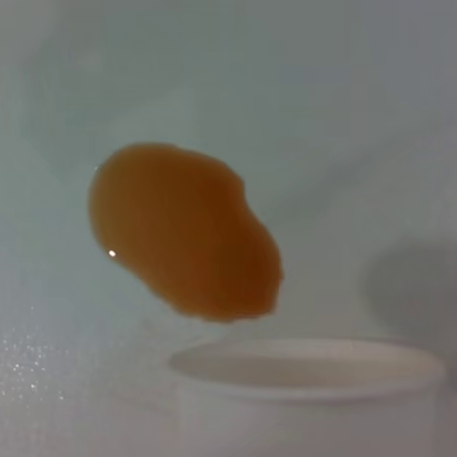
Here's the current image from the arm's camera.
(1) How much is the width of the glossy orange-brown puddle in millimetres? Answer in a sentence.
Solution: Measured across, the glossy orange-brown puddle comes to 52 mm.
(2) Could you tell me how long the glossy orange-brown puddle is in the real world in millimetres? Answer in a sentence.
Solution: The actual length of the glossy orange-brown puddle is close to 79 mm.
